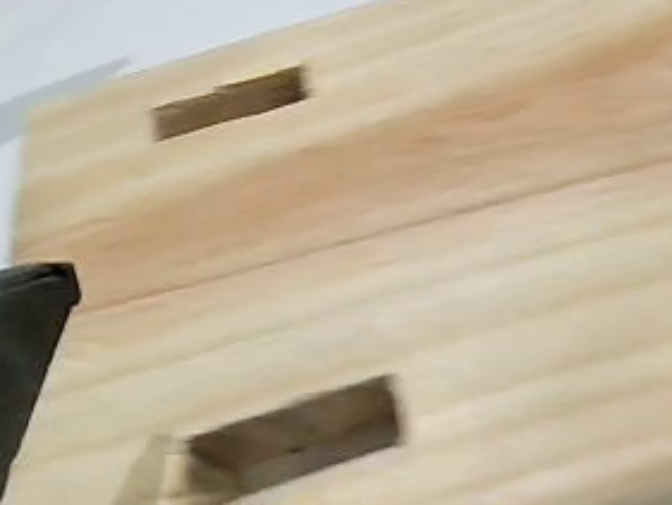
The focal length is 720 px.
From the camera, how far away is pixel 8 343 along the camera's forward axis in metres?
0.09

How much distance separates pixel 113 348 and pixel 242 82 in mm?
77

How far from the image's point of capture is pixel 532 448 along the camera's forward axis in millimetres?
113

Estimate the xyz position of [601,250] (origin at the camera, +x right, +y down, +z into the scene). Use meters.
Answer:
(0.050, 0.000, 0.131)

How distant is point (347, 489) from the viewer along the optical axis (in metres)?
0.12

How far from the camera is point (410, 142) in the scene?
16.0 centimetres

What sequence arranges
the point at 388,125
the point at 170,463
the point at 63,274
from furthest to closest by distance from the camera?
the point at 388,125 > the point at 170,463 > the point at 63,274

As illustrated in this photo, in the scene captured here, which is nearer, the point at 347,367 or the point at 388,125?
the point at 347,367

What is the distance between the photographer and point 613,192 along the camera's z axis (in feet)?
0.45

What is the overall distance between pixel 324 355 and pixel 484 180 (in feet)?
0.16

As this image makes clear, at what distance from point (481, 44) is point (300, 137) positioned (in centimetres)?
5.0

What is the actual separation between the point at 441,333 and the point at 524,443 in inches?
0.98

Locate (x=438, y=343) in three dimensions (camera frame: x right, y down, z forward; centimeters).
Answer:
(1.8, 1.6, 12.7)

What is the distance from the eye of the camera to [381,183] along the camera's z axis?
155 mm

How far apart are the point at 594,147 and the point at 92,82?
162mm

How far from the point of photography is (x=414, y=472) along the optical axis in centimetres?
11.5

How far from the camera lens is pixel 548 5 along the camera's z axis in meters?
0.18

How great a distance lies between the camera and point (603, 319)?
0.12 m

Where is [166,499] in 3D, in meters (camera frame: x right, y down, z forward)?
(-0.027, 0.040, 0.124)

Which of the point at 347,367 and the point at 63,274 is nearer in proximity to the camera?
the point at 63,274

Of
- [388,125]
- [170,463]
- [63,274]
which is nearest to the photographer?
[63,274]

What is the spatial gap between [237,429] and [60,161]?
0.303ft
